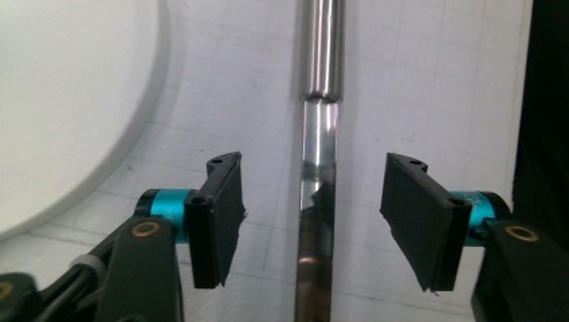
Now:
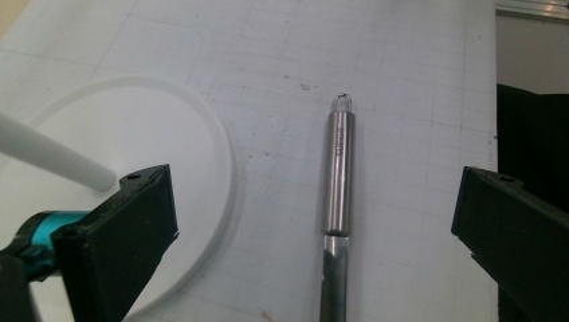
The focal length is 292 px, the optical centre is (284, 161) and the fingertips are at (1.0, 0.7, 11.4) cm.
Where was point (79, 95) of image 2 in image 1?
out of view
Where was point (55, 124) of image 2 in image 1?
out of view
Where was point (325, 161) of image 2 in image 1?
[303, 5]
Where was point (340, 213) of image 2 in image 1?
[325, 76]
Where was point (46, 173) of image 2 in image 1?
out of view
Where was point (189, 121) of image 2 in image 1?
out of view
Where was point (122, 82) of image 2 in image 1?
out of view
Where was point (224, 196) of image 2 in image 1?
[150, 50]
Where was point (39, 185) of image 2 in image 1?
out of view
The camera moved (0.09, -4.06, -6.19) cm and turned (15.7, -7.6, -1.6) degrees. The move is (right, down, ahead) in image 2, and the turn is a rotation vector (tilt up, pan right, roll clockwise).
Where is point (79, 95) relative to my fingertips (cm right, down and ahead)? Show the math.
Match in image 1: out of view, so can't triangulate
Depth ≈ 26.6 cm
Right of the camera ≈ -18.9 cm
Down from the camera ≈ -6.0 cm
Offset = (right, down, depth) − fingertips = (-18.9, -6.0, 26.6) − (1.0, 0.7, 11.4) = (-19.9, -6.7, 15.2) cm
Between the fingers? no
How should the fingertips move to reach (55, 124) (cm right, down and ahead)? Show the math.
Match in image 1: out of view, so can't triangulate
Depth ≈ 25.5 cm
Right of the camera ≈ -20.2 cm
Down from the camera ≈ -3.3 cm
Offset = (right, down, depth) − fingertips = (-20.2, -3.3, 25.5) − (1.0, 0.7, 11.4) = (-21.2, -4.0, 14.1) cm
Between the fingers? no
